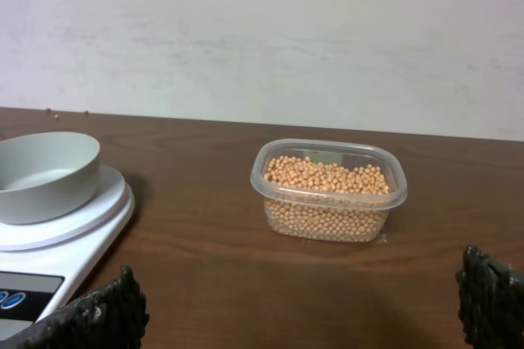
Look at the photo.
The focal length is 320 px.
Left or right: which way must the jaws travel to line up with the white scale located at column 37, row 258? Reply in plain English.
The white scale located at column 37, row 258 is positioned to the gripper's left.
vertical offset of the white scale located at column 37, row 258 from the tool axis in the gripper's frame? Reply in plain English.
The TCP, moving up or down in the gripper frame to center on the white scale located at column 37, row 258, needs to go 11.2 centimetres down.
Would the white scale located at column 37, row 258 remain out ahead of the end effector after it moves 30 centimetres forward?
no
